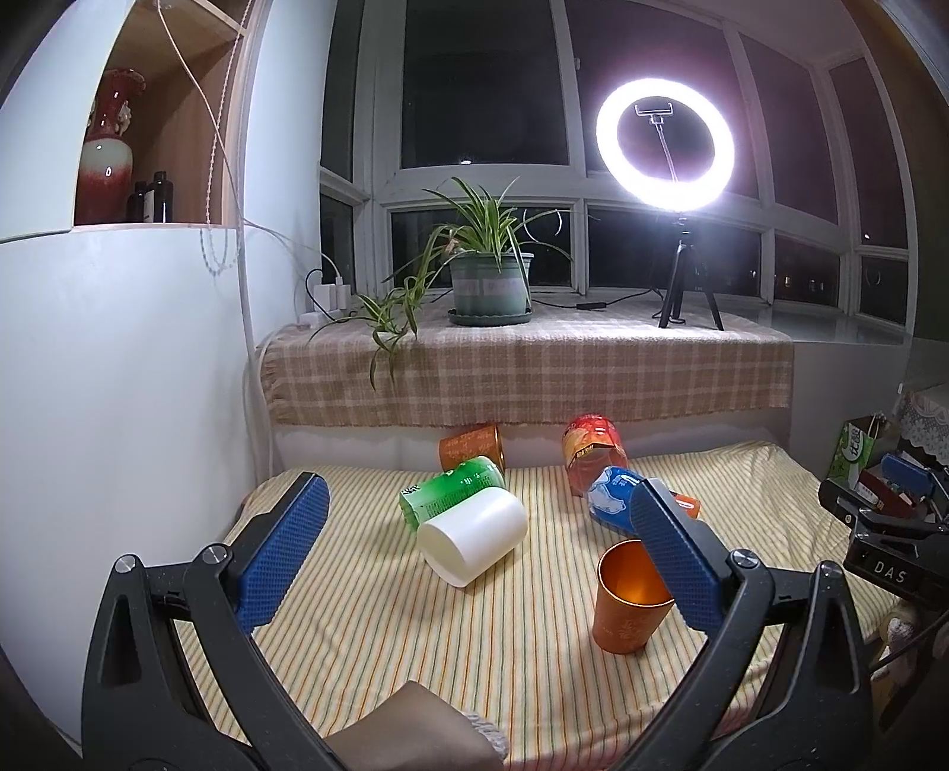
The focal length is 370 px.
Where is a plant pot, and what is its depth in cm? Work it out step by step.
Location: (489, 295)
Endpoints: (452, 289), (527, 289)
Span in pixels = 527 − 452 = 75 px
Physical span ≈ 12.4 cm
Depth = focal length × physical span ÷ span in pixels = 370 × 12.4 ÷ 75 = 61.2 cm
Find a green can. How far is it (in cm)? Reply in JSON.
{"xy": [423, 502], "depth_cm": 36.8}
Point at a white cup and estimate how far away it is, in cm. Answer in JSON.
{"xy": [469, 537], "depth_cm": 29.9}
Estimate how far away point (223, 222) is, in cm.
40.9
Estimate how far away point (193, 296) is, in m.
0.367
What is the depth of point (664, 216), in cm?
113.3
